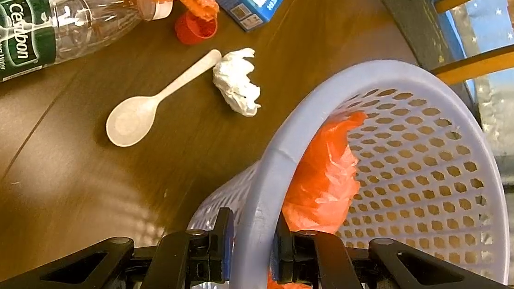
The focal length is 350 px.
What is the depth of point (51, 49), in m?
0.201
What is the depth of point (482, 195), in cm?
20.6
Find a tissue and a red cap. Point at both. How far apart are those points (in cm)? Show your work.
Tissue: at (232, 69), depth ≈ 33.0 cm
Red cap: at (191, 30), depth ≈ 31.0 cm
Gap across the image ≈ 5.1 cm
Depth gap = 33.0 − 31.0 = 2.0 cm
Distance = √(gap across the image² + depth gap²) = √(5.1² + 2.0²) = 5.5 cm
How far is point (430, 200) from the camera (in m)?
0.239
